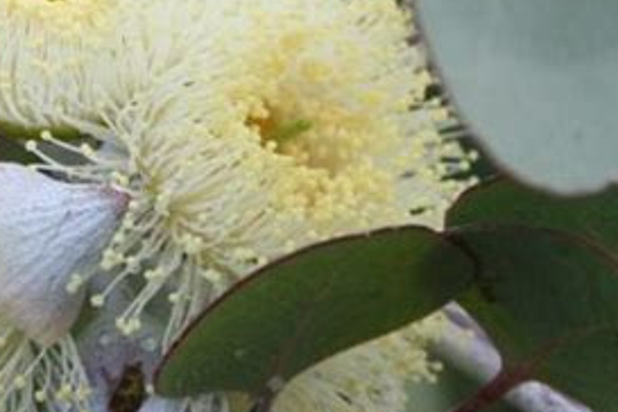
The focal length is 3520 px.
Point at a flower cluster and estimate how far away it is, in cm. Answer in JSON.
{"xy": [107, 193], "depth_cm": 39.4}
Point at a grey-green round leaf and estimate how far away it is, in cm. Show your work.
Position in the image: (315, 309)
Endpoints: (157, 376), (458, 250)
Apparent span = √((458 − 157)² + (376 − 250)²) = 326 px
True span ≈ 3.5 cm
Depth = focal length × true span / apparent span = 3520 × 3.5 / 326 = 37.8 cm
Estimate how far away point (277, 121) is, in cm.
39.9
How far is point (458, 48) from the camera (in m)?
0.339
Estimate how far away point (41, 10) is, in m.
0.397
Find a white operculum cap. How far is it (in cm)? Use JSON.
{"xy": [130, 410], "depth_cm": 39.3}
